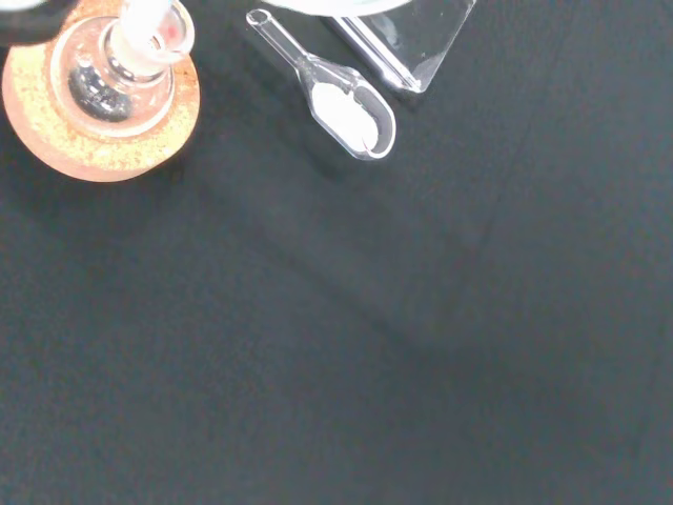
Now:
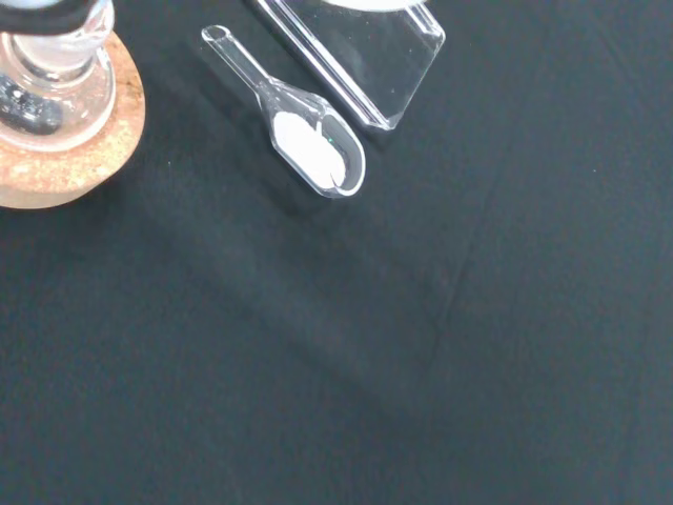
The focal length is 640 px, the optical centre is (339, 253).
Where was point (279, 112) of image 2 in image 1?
[316, 83]
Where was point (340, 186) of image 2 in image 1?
[371, 150]
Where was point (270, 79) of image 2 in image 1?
[308, 56]
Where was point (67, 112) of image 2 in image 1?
[137, 102]
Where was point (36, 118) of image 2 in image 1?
[112, 108]
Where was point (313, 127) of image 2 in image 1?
[348, 96]
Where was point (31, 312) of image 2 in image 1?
[115, 267]
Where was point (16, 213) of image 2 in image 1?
[99, 185]
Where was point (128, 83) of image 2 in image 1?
[185, 73]
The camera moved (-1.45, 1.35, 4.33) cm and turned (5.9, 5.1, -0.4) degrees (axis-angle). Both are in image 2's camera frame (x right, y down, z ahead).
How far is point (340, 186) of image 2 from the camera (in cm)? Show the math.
In image 1: (371, 150)
Lens distortion: small
Without the rotation = (371, 150) rotated by (-5.9, -5.1, 0.4) degrees = (314, 217)
Shift in y = 217 - 186 = 31 px
Pixels from centre = 217 - 253 = -36 px
Depth = (focal length · move down - pixels from centre · move ahead) / shift = (640 · 1.35 - (-36) · 4.33) / 31 = (864 - (-155.88)) / 31 = 1019.88 / 31 = 32.9 cm
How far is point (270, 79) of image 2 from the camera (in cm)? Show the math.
In image 1: (308, 56)
Lens distortion: small
Without the rotation = (308, 56) rotated by (-5.9, -5.1, 0.4) degrees = (253, 125)
Shift in y = 125 - 79 = 46 px
Pixels from centre = 125 - 253 = -128 px
Depth = (focal length · move down - pixels from centre · move ahead) / shift = (640 · 1.35 - (-128) · 4.33) / 46 = (864 - (-554.24)) / 46 = 1418.24 / 46 = 30.8 cm
